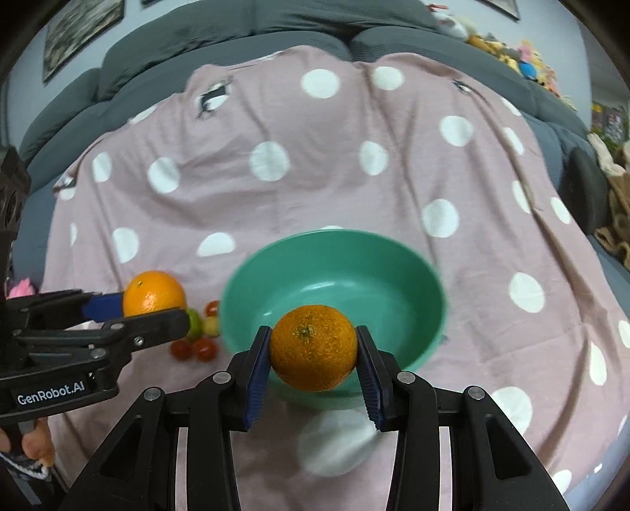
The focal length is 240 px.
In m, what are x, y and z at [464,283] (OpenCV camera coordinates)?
(0.222, 0.022, 0.307)

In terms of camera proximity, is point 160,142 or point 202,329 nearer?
point 202,329

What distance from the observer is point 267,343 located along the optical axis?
0.104 metres

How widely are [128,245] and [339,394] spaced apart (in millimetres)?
448

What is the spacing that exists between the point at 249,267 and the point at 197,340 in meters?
0.107

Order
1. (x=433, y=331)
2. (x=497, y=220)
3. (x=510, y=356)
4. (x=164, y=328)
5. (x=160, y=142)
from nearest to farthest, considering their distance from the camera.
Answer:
(x=164, y=328) → (x=433, y=331) → (x=510, y=356) → (x=497, y=220) → (x=160, y=142)

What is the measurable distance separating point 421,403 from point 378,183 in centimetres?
42.9

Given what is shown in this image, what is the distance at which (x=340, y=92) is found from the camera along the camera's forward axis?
0.350 m

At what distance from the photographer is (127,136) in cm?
32.9

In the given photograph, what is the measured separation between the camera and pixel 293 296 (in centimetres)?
30.3

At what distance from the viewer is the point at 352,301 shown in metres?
0.298

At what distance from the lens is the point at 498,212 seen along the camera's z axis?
0.311 meters

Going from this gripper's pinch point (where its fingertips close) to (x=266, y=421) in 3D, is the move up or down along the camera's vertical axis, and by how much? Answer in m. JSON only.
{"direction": "down", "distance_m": 0.101}

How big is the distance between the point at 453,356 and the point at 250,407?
24.0 cm

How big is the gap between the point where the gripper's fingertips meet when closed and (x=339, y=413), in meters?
0.111

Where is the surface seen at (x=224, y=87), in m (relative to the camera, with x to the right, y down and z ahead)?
(-0.166, -0.339, 0.335)

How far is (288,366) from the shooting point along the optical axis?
9.4cm

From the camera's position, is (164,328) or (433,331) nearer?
(164,328)

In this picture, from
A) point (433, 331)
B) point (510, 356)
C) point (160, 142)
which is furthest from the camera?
point (160, 142)

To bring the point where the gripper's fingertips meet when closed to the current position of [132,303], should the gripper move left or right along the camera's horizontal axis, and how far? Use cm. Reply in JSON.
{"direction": "left", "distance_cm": 10.7}

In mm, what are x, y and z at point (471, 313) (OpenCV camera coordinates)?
(213, 60, 273)

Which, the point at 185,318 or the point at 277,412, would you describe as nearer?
the point at 185,318

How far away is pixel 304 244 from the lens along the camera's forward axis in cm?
29.4

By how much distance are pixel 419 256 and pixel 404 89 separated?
1.207ft

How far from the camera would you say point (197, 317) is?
26.6 cm

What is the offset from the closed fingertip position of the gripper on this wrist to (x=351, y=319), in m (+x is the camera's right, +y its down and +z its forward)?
(0.043, 0.023, 0.150)

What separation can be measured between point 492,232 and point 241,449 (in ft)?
1.440
